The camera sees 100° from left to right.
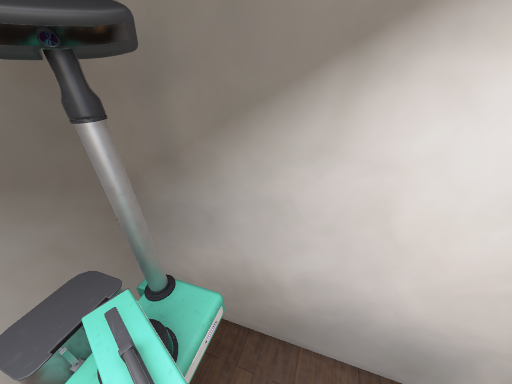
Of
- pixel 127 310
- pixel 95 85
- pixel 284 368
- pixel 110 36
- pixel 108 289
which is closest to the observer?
pixel 110 36

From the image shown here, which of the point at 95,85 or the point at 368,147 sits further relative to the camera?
the point at 95,85

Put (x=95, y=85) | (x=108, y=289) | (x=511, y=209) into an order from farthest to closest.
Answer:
(x=95, y=85), (x=511, y=209), (x=108, y=289)

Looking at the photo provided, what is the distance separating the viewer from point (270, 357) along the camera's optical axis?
150.9cm

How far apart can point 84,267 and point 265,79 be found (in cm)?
138.8

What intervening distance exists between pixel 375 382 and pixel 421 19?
1874 mm

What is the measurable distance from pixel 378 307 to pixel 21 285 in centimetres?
170.8

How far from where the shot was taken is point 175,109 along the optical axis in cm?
94.8

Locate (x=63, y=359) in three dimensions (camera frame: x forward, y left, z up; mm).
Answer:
(473, 424, -369)

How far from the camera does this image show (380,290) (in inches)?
41.25

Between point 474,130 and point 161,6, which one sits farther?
point 161,6

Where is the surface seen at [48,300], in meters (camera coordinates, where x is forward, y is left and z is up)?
(0.560, 0.541, -0.283)

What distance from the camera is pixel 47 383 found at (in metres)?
0.460

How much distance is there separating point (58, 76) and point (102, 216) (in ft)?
3.810

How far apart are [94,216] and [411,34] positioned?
1608mm

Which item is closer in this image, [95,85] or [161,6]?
[161,6]

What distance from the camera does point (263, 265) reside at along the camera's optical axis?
1.257 metres

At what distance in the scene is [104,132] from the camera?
0.414 meters

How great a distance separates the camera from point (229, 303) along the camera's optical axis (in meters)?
1.603

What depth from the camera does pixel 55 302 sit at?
55.4cm

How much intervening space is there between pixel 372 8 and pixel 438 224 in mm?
750

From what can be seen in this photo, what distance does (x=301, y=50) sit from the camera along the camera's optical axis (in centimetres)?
68.3

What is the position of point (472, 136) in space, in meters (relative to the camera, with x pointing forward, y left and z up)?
(0.641, -0.646, 0.166)
